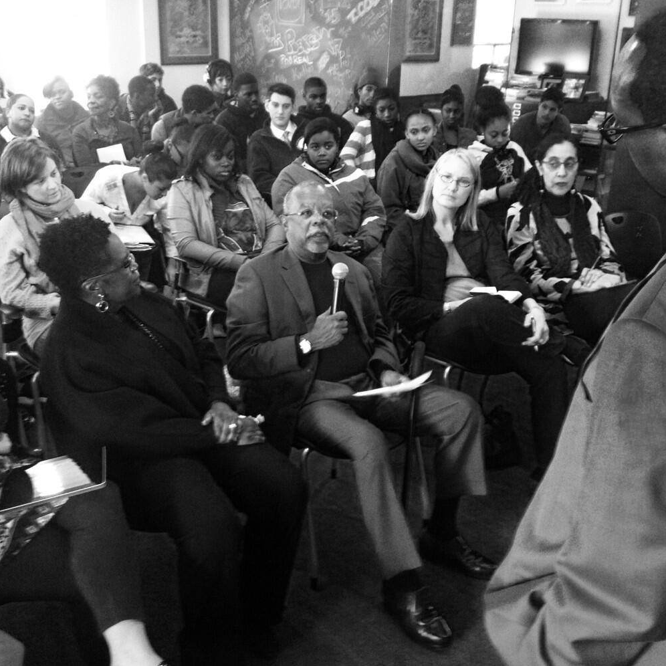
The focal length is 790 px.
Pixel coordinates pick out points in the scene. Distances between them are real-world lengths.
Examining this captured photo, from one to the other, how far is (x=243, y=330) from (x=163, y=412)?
0.56 meters

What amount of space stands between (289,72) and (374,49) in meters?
0.96

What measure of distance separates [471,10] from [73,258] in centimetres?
893

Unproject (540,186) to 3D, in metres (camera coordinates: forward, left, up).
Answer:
(3.64, -0.96, 0.68)

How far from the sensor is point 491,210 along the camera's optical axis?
4663mm

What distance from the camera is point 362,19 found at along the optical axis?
8.46 metres

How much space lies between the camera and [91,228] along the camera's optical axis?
2.29m

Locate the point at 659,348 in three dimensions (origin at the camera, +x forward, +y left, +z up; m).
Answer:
(0.63, -0.26, -0.01)

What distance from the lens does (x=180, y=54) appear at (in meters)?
8.37

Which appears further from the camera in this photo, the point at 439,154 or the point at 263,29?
the point at 263,29

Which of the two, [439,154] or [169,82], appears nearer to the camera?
[439,154]

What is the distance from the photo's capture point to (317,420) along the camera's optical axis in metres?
2.48

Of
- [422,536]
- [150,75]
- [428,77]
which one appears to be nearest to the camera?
[422,536]

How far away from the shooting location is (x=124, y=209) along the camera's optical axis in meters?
4.06

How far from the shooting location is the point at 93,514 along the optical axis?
1903 millimetres

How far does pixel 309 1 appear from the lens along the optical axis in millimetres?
8441

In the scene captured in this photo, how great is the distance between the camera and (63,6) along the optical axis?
25.4 feet

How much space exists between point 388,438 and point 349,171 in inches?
82.0

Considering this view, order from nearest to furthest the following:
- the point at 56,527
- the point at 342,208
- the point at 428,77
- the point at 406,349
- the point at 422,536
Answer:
the point at 56,527 → the point at 422,536 → the point at 406,349 → the point at 342,208 → the point at 428,77

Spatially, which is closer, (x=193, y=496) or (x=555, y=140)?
(x=193, y=496)

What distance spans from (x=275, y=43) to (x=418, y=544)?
23.4 feet

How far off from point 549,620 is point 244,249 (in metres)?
3.39

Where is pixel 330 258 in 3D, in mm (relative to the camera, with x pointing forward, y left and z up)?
(2856, 9, 271)
